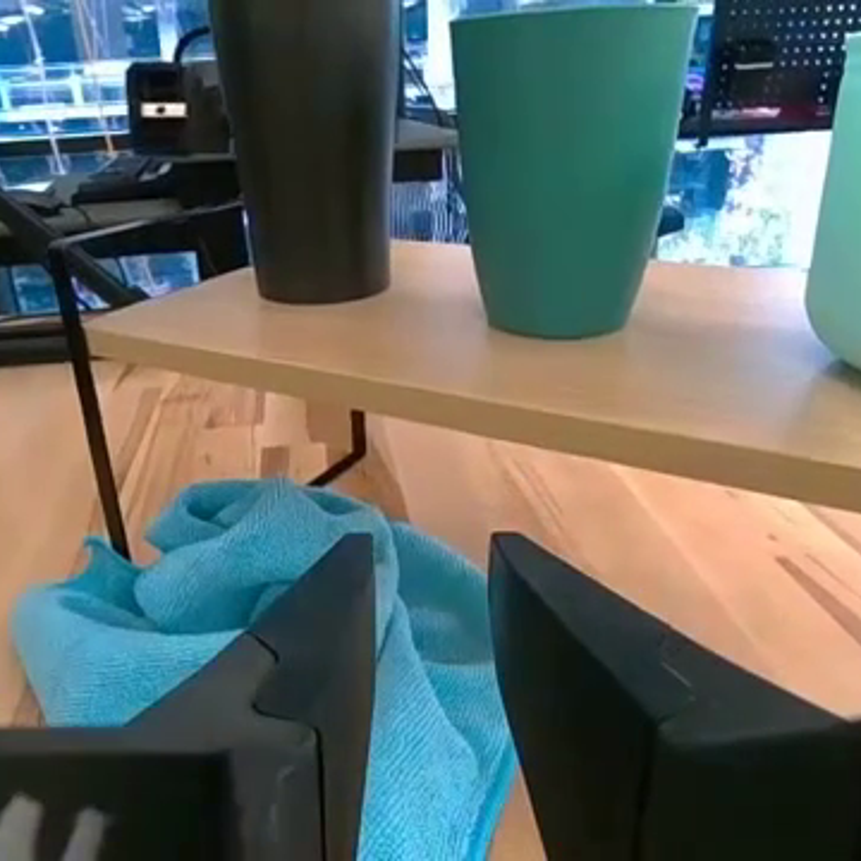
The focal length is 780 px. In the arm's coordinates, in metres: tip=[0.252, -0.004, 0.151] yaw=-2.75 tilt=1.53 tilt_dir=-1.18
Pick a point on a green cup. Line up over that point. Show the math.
Green cup: pixel (572, 72)
Going straight down, the gripper lands: below the image
Error right in the image ≈ 0.054 m
Error up in the image ≈ 0.159 m
Image right, in the arm's axes = (cos(yaw), sin(yaw)) = (cos(-2.75), sin(-2.75)) = (-0.924, -0.382)
Image up, in the arm's axes = (-sin(yaw), cos(yaw)) = (0.382, -0.924)
Move = error right × image right + error up × image up = 0.054 × (-0.924, -0.382) + 0.159 × (0.382, -0.924) = (0.011, -0.168) m
New position = tip + move = (0.252, -0.004) + (0.011, -0.168) = (0.263, -0.172) m
Distance to move = √(0.011² + (-0.168)²) = 0.168 m
Lined up before the move (within 0.02 m)? 0.168 ≥ 0.02, so no
